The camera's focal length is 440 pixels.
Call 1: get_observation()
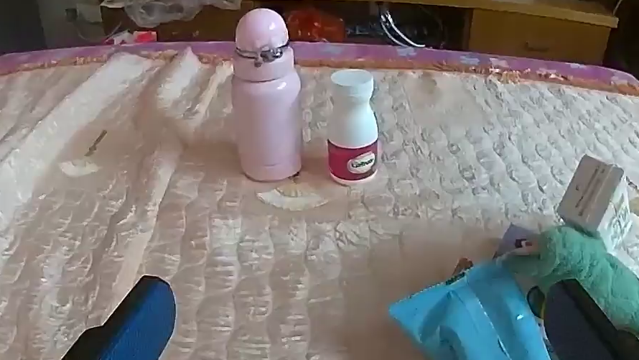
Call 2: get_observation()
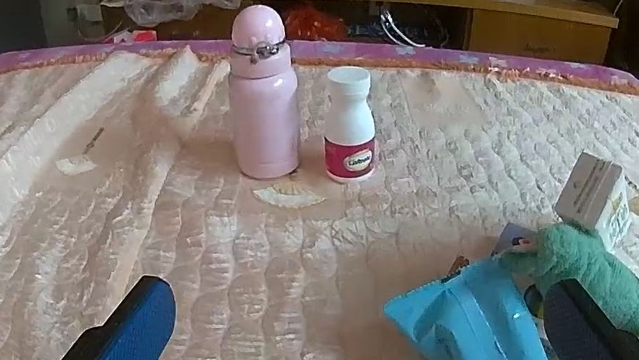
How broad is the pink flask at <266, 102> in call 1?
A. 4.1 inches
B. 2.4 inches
B. 2.4 inches
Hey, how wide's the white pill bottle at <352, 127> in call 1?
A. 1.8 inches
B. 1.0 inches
A. 1.8 inches
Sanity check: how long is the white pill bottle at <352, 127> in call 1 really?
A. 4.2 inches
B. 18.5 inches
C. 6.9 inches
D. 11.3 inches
A. 4.2 inches
